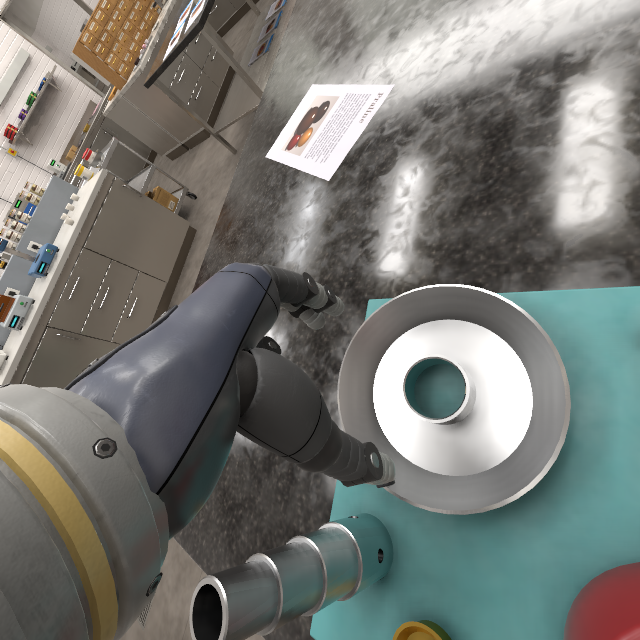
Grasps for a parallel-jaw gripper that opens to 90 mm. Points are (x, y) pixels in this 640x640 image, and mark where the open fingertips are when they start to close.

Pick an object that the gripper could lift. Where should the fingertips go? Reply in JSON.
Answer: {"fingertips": [[422, 429], [456, 352]]}

